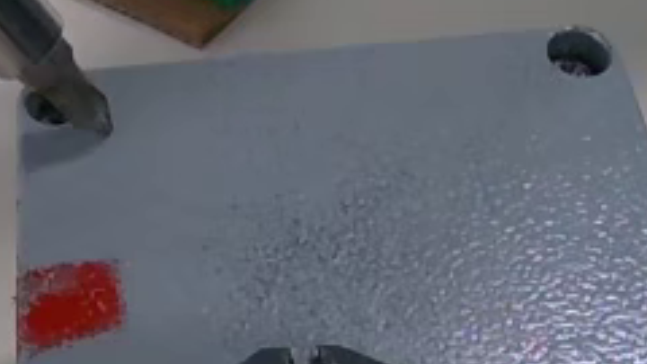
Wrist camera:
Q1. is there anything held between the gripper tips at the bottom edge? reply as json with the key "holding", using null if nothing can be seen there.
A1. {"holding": null}

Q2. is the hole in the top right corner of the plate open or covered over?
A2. the hole in the top right corner is open.

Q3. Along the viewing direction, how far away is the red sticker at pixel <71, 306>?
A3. 106 mm

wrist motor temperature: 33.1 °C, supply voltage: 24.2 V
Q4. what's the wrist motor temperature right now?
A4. the wrist motor is at 33.1 °C.

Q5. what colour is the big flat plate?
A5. the plate is grey, with a slight blue tint.

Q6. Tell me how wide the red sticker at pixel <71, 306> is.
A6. 11 mm

